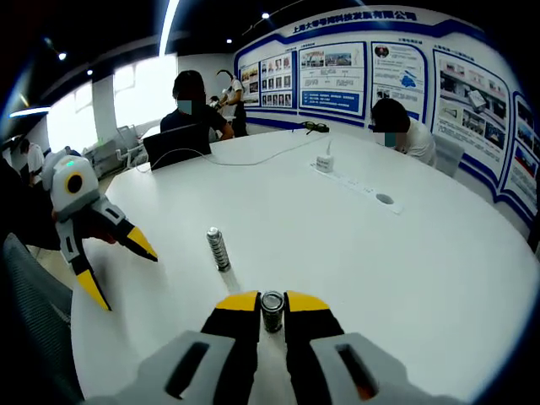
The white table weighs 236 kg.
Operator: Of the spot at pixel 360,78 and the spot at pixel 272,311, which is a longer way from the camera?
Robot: spot at pixel 360,78
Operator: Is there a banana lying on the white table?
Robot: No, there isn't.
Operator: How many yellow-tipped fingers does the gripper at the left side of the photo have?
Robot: It has two yellow-tipped fingers.
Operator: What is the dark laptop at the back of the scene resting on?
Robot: The white table.
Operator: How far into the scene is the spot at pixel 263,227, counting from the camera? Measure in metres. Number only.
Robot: 0.255
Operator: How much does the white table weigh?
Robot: The white table weighs 236 kg.
